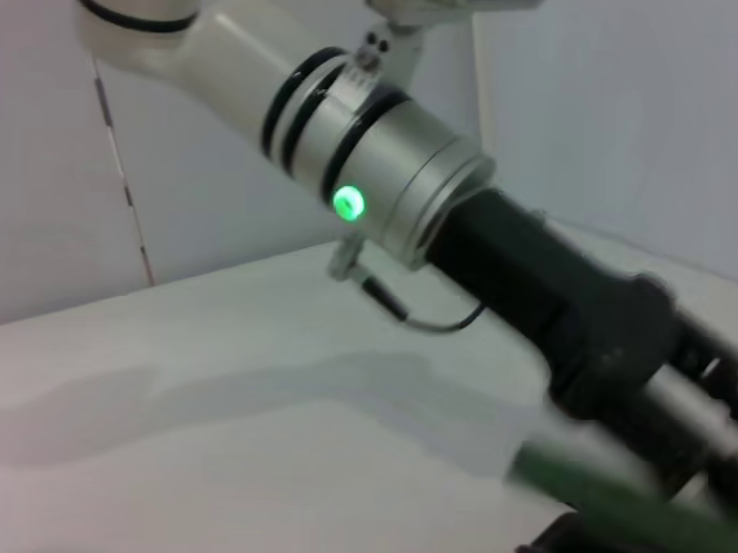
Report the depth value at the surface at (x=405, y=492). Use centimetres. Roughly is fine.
It's 41 centimetres away.
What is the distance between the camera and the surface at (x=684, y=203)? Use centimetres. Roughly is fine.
The depth is 59 centimetres.
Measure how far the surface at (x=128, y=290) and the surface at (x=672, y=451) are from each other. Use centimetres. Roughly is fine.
About 56 centimetres.
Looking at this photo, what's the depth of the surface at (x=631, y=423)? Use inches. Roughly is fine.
12 inches.
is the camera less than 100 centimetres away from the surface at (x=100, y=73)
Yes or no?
Yes
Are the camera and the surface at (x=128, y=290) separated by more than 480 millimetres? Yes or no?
Yes
